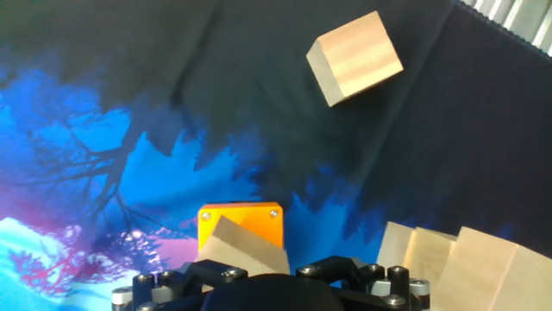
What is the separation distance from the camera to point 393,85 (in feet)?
1.365

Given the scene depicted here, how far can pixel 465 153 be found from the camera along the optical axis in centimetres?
42.2

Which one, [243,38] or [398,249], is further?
[243,38]

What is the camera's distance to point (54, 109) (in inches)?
15.06

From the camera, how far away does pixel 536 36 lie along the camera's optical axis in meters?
0.434

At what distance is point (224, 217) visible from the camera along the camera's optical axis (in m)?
0.325

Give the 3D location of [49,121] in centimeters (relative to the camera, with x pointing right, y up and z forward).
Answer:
(-22.3, 3.0, 38.2)

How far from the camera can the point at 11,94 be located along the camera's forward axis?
0.379 meters

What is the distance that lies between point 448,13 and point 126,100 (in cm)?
35.1

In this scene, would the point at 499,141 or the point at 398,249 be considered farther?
the point at 499,141

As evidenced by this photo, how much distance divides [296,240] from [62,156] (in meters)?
0.246

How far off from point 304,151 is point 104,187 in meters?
0.202

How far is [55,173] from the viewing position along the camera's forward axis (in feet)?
1.250

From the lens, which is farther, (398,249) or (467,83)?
(467,83)

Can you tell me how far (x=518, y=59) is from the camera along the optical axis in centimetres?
43.0

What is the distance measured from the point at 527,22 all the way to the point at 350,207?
286 mm

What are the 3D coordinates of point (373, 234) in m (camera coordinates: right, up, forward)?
(0.099, -0.087, 0.410)
